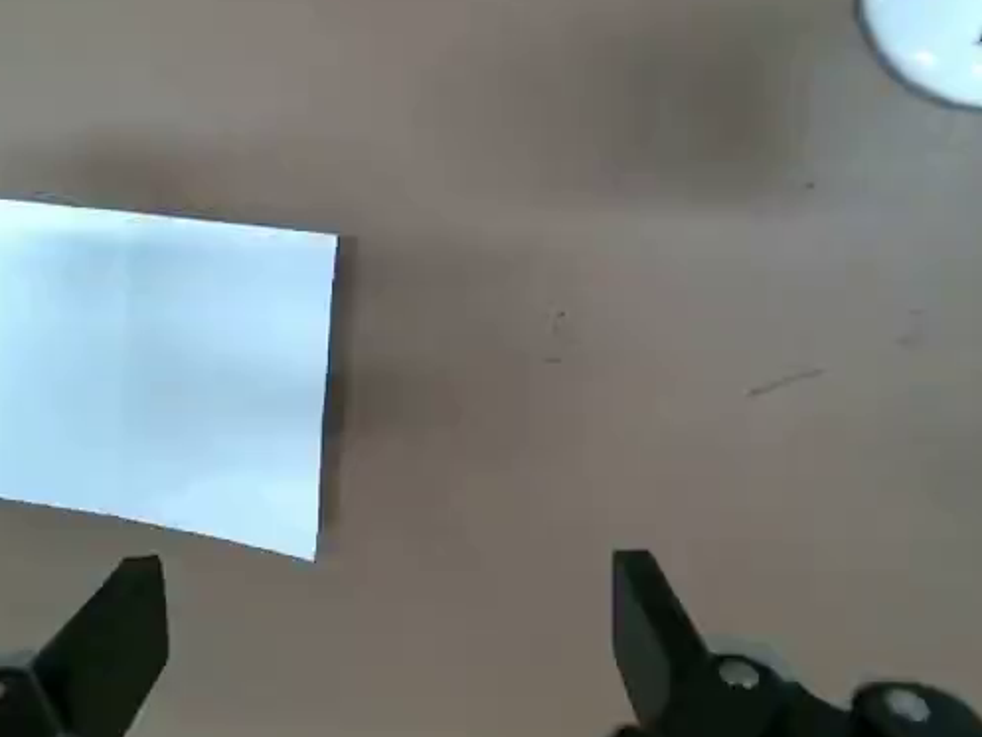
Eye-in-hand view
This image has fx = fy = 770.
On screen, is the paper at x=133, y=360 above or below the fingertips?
above
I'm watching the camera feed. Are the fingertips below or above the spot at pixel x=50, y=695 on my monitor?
above
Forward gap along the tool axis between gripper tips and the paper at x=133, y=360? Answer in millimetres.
348
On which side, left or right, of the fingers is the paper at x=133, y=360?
left
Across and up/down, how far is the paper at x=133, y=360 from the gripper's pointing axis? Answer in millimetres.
left by 194, down by 33
